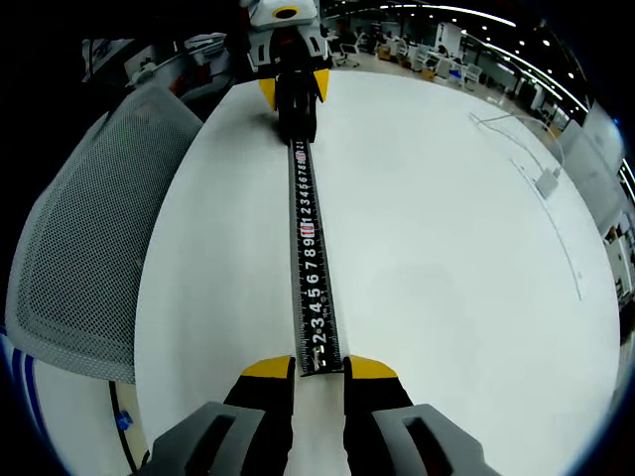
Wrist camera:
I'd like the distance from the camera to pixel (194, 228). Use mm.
173mm.
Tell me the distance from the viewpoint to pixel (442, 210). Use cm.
17.2cm.
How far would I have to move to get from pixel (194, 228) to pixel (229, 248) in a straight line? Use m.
0.050m.
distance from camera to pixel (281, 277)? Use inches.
5.8in.
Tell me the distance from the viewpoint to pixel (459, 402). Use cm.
9.8cm.
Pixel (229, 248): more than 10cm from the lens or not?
Yes.
